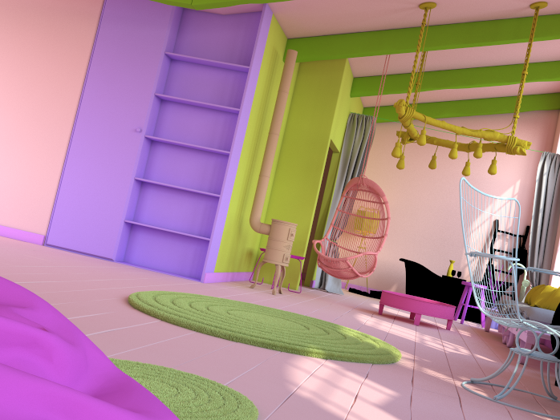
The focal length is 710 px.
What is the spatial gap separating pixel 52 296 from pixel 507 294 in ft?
29.9

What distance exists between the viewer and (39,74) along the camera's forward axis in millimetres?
8046

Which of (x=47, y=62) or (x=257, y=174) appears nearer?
(x=47, y=62)

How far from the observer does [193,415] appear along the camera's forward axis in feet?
7.34

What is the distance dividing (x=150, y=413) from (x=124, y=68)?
23.0ft

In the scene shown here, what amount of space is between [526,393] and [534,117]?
8.73 metres

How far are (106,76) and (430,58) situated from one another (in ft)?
14.7

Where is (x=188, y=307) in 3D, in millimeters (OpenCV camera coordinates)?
(-599, 636, 4705)

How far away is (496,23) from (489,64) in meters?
1.93

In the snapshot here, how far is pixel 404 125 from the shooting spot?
7937mm

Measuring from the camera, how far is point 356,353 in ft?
14.0

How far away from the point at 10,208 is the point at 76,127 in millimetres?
1162

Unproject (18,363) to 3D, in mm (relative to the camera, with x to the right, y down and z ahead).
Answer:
(-412, 243, 1153)

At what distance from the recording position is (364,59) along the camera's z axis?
32.1 ft

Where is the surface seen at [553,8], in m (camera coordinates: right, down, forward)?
(3.15, -2.33, 8.01)

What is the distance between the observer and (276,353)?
155 inches

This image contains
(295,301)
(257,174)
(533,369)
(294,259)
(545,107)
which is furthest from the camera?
(545,107)

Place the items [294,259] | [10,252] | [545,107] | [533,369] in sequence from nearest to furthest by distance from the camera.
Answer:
[533,369], [10,252], [294,259], [545,107]

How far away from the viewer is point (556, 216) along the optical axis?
10.2m

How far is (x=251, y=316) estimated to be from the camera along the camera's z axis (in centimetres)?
497

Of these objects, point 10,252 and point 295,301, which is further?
point 295,301

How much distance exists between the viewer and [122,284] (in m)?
5.76

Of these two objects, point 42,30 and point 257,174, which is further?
point 257,174
